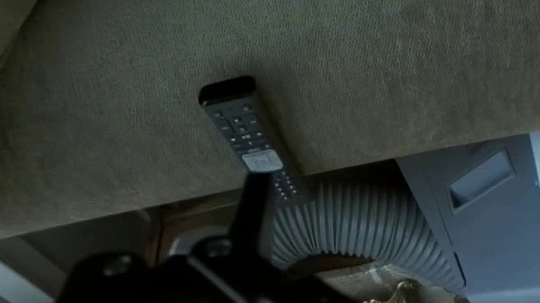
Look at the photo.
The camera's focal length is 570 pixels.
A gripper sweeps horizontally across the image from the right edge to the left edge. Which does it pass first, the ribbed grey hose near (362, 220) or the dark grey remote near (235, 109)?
the ribbed grey hose
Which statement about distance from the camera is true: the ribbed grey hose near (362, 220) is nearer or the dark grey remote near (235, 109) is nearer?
the dark grey remote is nearer
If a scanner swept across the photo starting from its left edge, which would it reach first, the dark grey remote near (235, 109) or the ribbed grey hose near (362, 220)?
the dark grey remote
